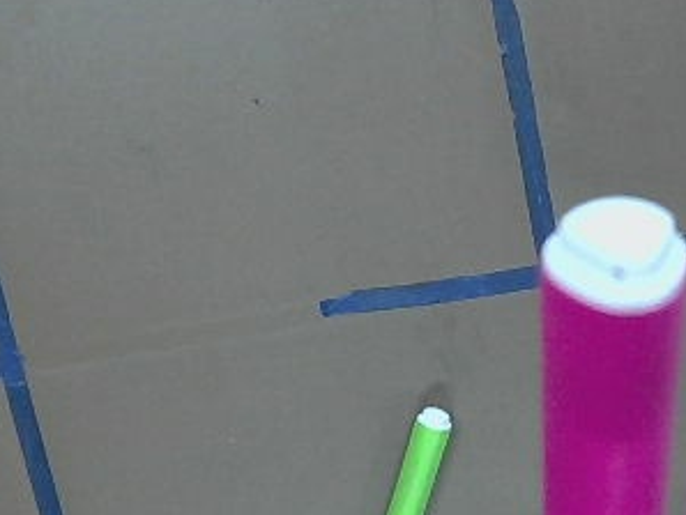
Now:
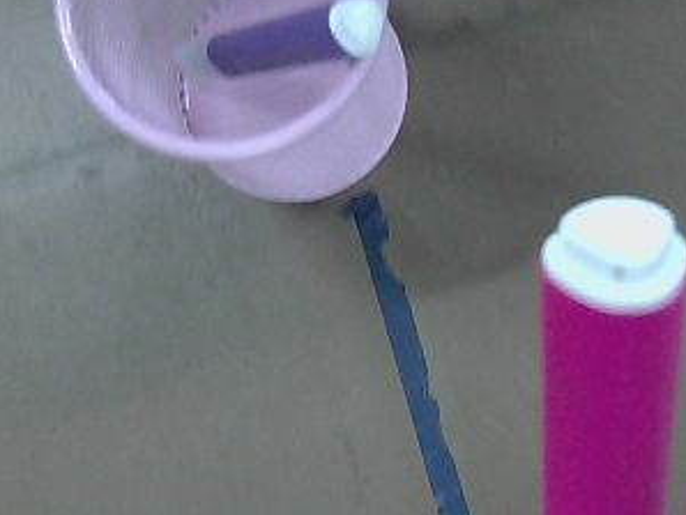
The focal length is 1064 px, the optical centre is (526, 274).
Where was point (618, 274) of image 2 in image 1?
moved
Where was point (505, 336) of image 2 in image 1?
out of view
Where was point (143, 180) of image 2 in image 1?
out of view
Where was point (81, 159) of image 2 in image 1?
out of view
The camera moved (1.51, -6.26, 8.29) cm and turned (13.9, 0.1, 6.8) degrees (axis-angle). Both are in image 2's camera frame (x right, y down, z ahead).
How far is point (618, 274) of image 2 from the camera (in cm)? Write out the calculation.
Match in image 1: it moved, so can't triangulate
Depth ~ 11.2 cm
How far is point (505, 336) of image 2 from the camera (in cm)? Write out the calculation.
Match in image 1: out of view, so can't triangulate
Depth ~ 37.6 cm
